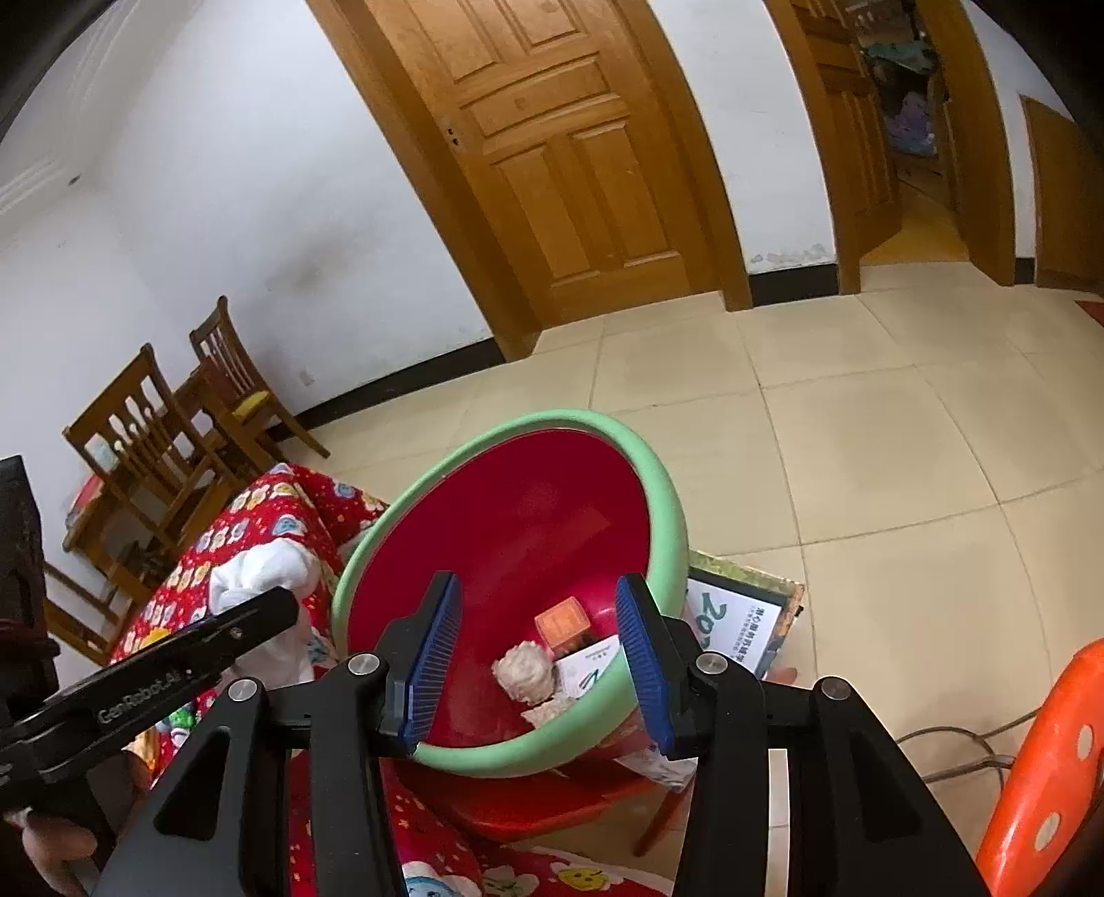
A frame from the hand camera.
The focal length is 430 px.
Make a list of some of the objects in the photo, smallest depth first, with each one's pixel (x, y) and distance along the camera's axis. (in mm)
- red plastic stool: [577, 793]; 253 mm
- red patterned tablecloth: [312, 509]; 398 mm
- orange box: [565, 627]; 410 mm
- wooden chair: [252, 401]; 1468 mm

